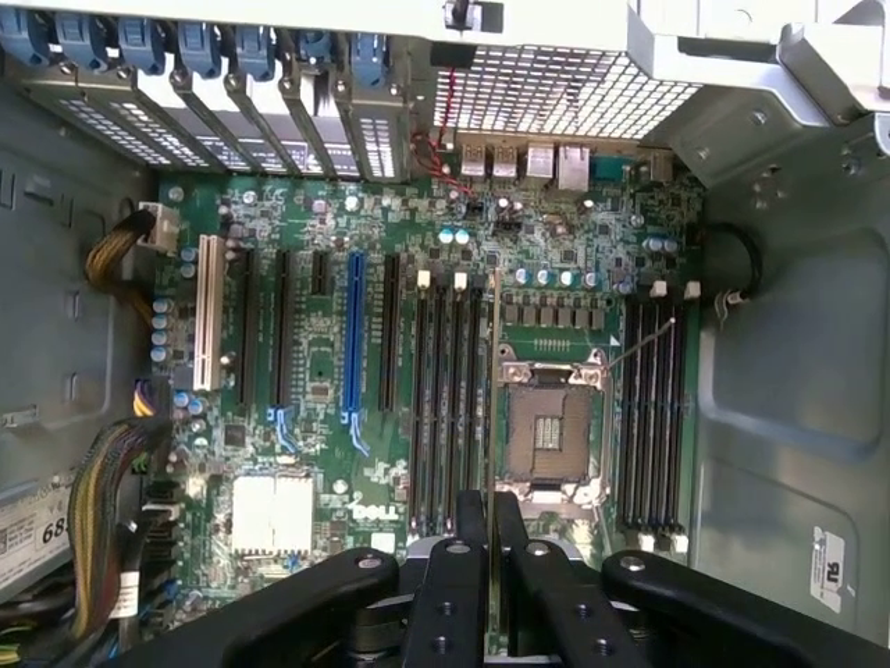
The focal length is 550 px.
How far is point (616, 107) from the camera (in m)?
0.249
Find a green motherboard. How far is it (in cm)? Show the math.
Position in the image: (341, 423)
Opposite edges: (172, 397), (620, 381)
Size in pixels = sqrt((620 - 172)^2 + (397 - 381)^2) = 448 px
Actual size: about 26.0 cm
Depth = focal length * actual size / size in pixels = 550 * 26.0 / 448 = 31.9 cm
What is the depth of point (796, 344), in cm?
25.2
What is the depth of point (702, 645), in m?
0.088
